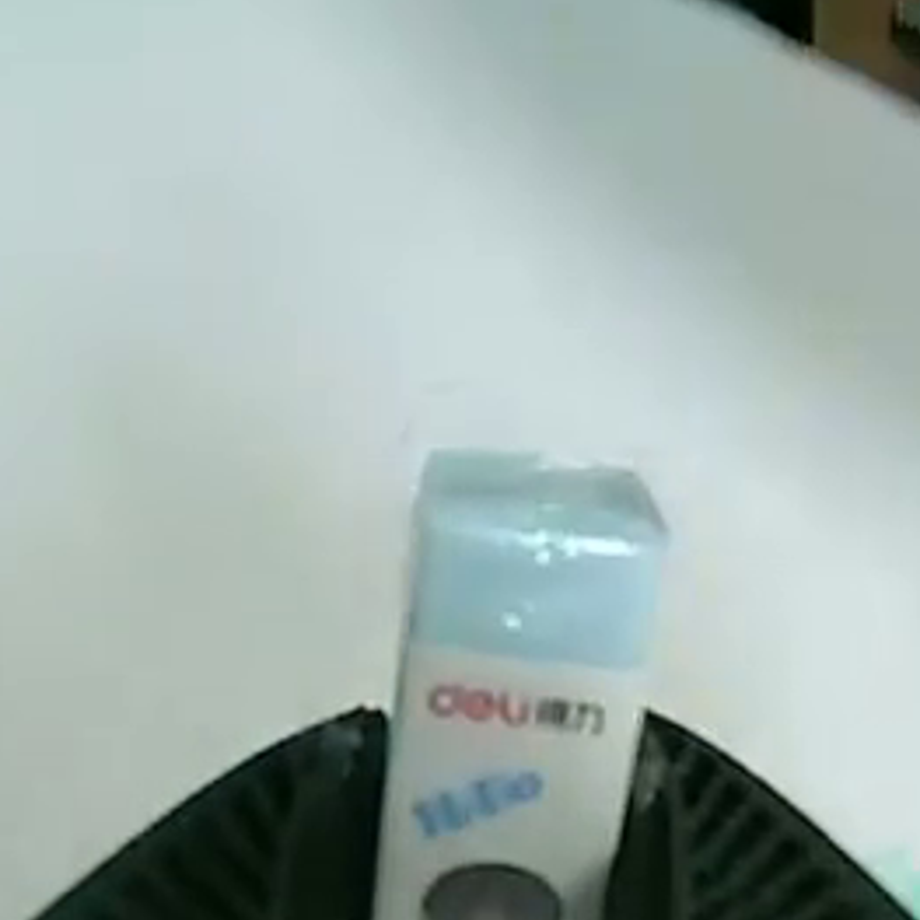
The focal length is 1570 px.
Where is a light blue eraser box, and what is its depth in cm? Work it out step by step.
Position in the image: (505, 820)
Opposite edges: (376, 858), (605, 888)
Span in the image = sqrt((605 - 376)^2 + (888 - 858)^2) = 231 px
Real span ≈ 1.8 cm
Distance = focal length * real span / span in the image = 1570 * 1.8 / 231 = 12.2 cm
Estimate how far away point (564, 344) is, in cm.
48.1
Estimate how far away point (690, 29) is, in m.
0.551
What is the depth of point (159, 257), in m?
0.498
